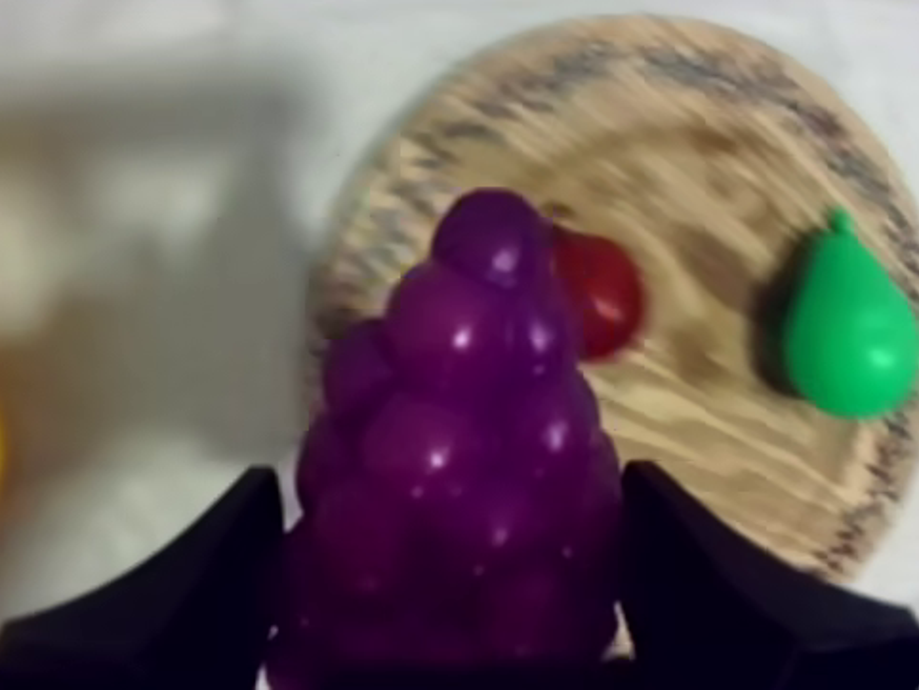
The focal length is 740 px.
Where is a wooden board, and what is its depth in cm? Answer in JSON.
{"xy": [706, 164], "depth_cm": 31.7}
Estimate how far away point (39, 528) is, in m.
0.306
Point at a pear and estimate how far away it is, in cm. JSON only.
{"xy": [845, 336], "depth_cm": 27.7}
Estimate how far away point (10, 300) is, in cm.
29.3
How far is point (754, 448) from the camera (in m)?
0.338
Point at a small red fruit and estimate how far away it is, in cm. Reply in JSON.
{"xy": [605, 294], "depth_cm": 27.2}
